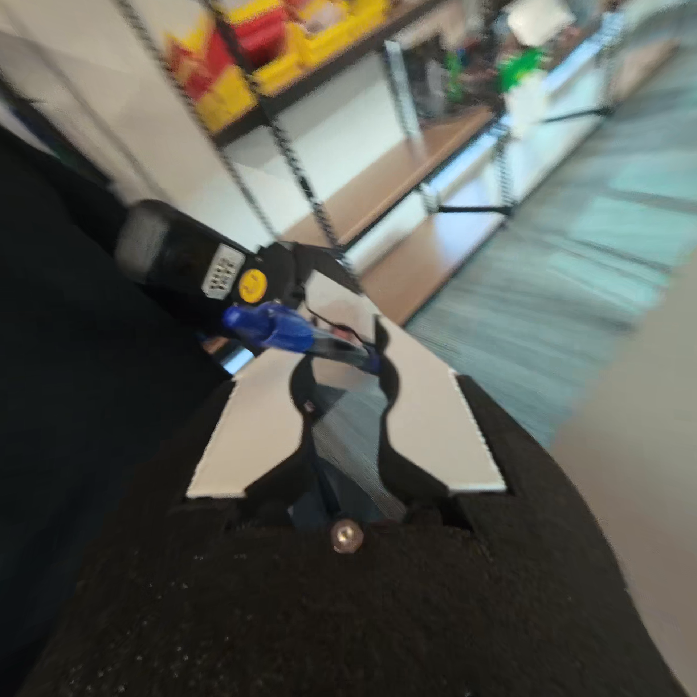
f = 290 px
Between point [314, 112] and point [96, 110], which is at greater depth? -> point [314, 112]
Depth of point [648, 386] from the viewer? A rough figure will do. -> approximately 0.35 m
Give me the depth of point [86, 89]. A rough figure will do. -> approximately 1.13 m
